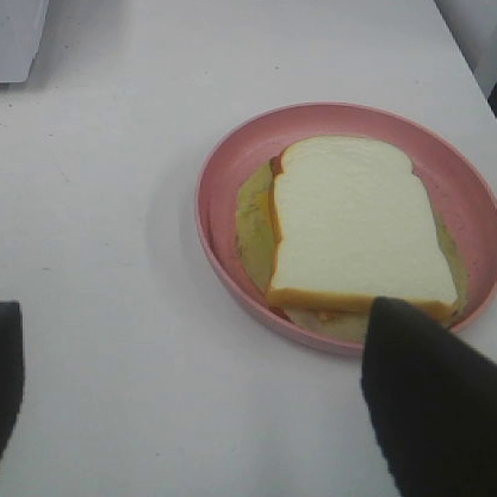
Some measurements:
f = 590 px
> Work out how far left or right the round pink plate at pixel (349, 110) is from the claw. Answer in centimetres. Use a full sentence.
For the fingers to line up with the round pink plate at pixel (349, 110), the hand should shift 13.0 cm to the right.
> Is the sandwich at pixel (354, 224) leftwards compared to the claw? (yes/no)
No.
> How far does the TCP still need to travel forward to reach the level of the round pink plate at pixel (349, 110)? Answer in centimetres. Use a full sentence.
The approach depth from the fingertips to the round pink plate at pixel (349, 110) is about 35.7 cm.
> if the hand moves 10 cm straight ahead, does it still fall short of the sandwich at pixel (354, 224)
(yes/no)
Yes.
